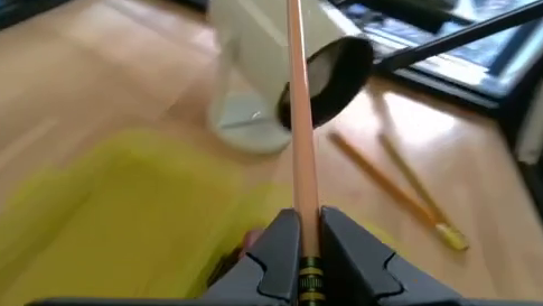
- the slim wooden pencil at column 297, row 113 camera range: 0.125 m.
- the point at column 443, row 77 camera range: 0.666 m.
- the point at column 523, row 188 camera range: 0.502 m.
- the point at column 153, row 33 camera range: 0.546 m.
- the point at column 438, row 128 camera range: 0.562 m.
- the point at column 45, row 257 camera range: 0.255 m.
